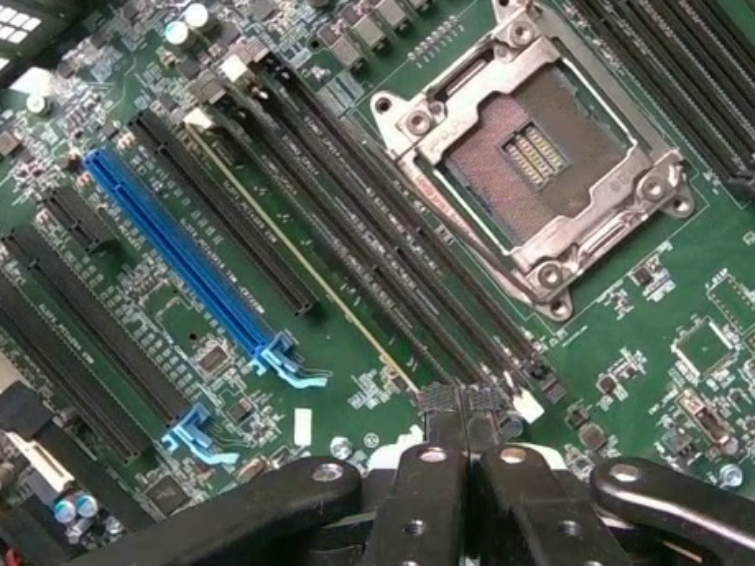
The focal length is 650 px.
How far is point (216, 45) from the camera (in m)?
0.23
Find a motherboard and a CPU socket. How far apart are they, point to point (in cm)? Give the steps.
Motherboard: pixel (321, 178), depth ≈ 22.8 cm
CPU socket: pixel (527, 145), depth ≈ 22.4 cm
Offset across the image ≈ 7.2 cm
Depth offset = 22.8 − 22.4 = 0.4 cm
Total distance = √(offset across the image² + depth offset²) = √(7.2² + 0.4²) = 7.2 cm
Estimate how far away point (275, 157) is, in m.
0.22
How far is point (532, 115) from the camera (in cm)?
22.3
